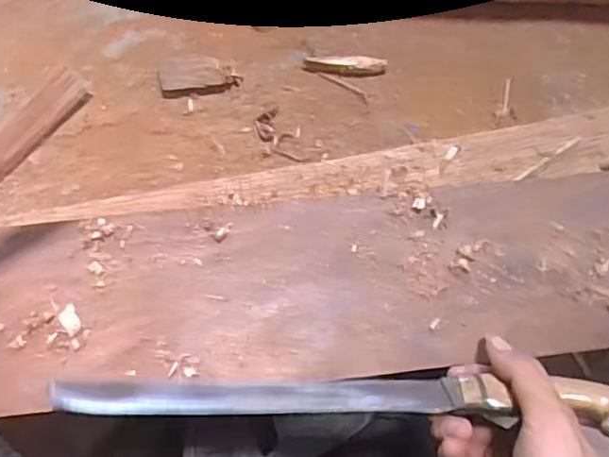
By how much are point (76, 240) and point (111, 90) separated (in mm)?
259

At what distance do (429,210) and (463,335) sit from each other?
0.269 feet

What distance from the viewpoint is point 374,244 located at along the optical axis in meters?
0.39

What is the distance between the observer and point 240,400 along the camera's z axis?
34.4 cm

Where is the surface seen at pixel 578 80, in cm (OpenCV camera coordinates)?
(28.0, -15.1, 62.8)

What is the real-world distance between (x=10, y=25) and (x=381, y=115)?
1.217ft

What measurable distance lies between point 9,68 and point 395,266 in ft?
1.41

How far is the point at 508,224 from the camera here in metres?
0.39

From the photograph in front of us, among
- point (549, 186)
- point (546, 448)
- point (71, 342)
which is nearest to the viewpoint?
point (546, 448)

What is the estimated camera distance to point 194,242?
0.38 metres

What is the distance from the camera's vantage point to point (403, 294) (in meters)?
0.39

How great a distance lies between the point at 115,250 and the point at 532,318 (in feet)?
0.87

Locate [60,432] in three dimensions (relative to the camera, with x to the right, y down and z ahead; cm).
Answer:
(-23.3, 19.5, 57.4)

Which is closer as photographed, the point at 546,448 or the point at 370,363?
the point at 546,448

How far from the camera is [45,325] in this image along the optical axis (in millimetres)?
364

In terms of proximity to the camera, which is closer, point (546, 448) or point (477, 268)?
point (546, 448)

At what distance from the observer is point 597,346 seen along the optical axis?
390mm

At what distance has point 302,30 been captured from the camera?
1.977 feet

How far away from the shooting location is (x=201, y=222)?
14.87 inches

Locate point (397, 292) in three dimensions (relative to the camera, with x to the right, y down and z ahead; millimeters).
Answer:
(58, 40, 384)

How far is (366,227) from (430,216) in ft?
0.14

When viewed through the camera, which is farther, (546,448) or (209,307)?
(209,307)

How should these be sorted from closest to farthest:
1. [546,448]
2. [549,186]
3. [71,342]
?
[546,448], [71,342], [549,186]
